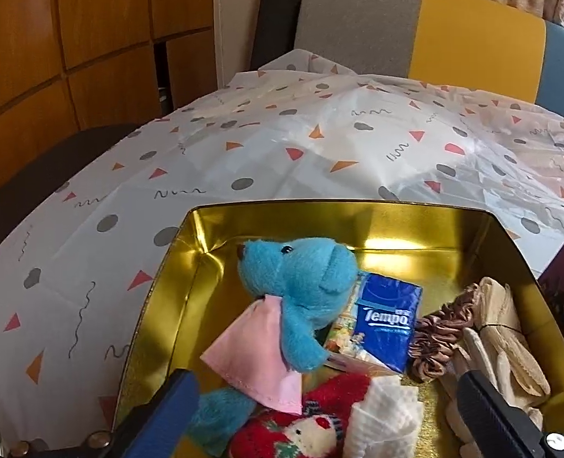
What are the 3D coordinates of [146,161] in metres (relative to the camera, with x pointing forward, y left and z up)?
(0.492, 0.223, 0.115)

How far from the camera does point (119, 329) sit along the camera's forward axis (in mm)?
243

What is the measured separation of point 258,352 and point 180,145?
42.9 centimetres

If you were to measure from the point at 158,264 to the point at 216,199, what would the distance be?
0.110 metres

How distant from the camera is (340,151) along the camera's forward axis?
1.403 ft

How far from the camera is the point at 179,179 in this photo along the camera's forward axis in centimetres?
42.1

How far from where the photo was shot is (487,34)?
0.664m

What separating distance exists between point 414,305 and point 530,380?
100 millimetres

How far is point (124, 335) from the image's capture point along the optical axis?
0.778ft

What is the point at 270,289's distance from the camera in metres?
0.190

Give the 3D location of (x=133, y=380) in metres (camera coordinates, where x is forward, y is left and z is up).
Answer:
(0.162, 0.091, -0.085)

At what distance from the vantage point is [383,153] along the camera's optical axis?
16.78 inches

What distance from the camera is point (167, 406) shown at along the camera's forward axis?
0.082 metres

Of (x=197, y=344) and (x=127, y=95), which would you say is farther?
(x=127, y=95)

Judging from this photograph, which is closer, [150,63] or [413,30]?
[413,30]

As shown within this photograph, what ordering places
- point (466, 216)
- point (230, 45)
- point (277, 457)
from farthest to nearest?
point (230, 45), point (466, 216), point (277, 457)

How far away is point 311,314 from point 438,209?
0.526 feet

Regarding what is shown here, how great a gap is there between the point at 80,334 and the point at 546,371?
0.381 m

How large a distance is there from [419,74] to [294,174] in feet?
2.228

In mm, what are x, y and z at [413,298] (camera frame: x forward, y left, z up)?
(211, -93, -48)

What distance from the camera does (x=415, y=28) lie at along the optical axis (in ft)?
2.483

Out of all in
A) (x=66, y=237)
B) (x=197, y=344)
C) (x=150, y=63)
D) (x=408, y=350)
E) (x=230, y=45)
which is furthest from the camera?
(x=230, y=45)

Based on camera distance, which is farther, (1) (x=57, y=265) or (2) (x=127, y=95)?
(2) (x=127, y=95)
